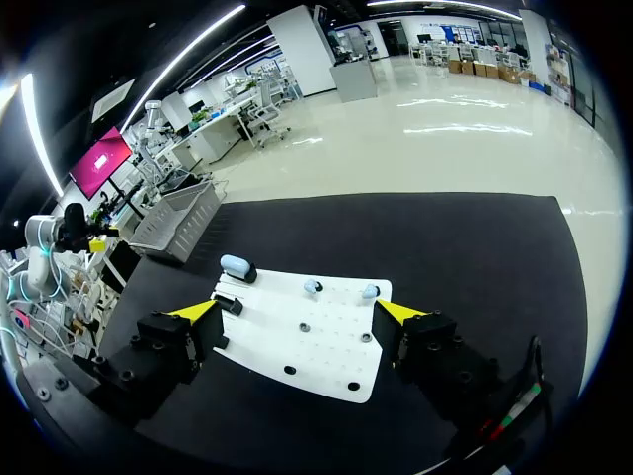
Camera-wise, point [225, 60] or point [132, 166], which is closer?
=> point [132, 166]
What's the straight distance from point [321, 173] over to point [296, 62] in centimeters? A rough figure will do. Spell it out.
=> three hundred eighty centimetres
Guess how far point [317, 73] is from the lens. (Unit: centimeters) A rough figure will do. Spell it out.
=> three hundred seventy-five centimetres
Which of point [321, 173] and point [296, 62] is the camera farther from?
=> point [296, 62]
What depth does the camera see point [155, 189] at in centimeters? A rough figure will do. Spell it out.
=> two hundred eleven centimetres
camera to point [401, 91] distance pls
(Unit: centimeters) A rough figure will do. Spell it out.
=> two hundred eighty-nine centimetres
